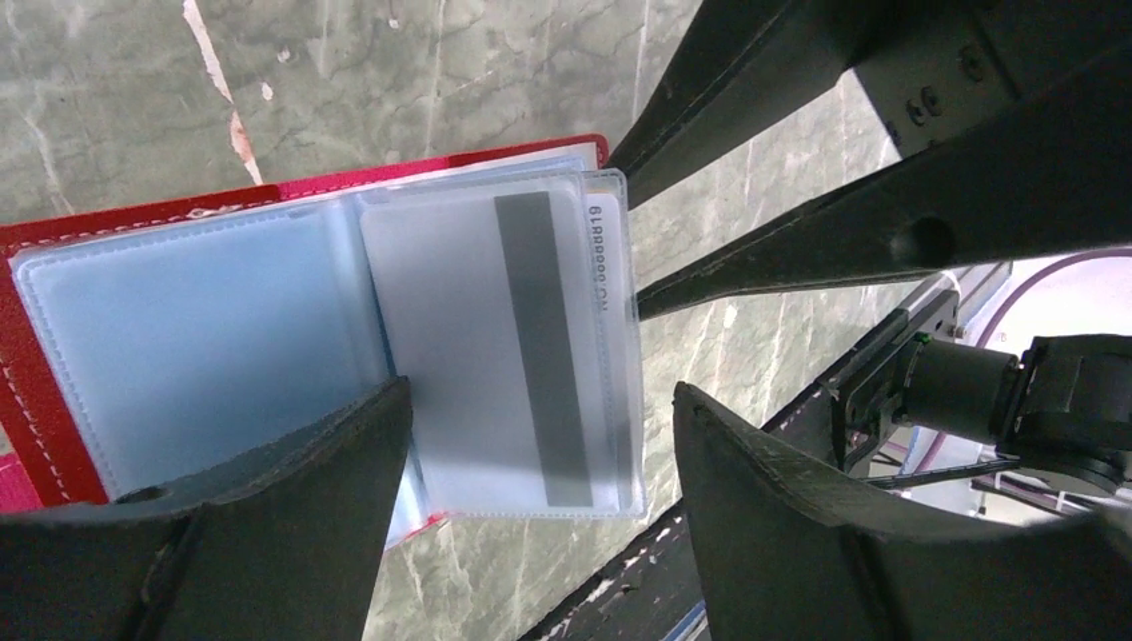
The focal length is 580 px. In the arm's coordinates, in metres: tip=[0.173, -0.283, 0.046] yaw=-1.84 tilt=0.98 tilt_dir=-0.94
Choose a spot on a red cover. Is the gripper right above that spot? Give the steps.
Red cover: at (36, 421)
Where the gripper would land: (540, 391)
Gap right in the image ≈ -0.097 m
Gap up in the image ≈ 0.005 m, after correcting for the viewing angle (in raw pixels, the point is below the landing spot)
Image right, in the arm's axes = (cos(yaw), sin(yaw)) = (cos(-1.84), sin(-1.84)) = (-0.266, -0.964)
Image up, in the arm's axes = (-sin(yaw), cos(yaw)) = (0.964, -0.266)
Move = gap right × image right + gap up × image up = -0.097 × (-0.266, -0.964) + 0.005 × (0.964, -0.266) = (0.031, 0.092) m
Target = tip + move = (0.173, -0.283) + (0.031, 0.092) = (0.204, -0.191) m
Length of the move = √(0.031² + 0.092²) = 0.097 m
Lined up (within 0.02 m)? 0.097 ≥ 0.02, so no
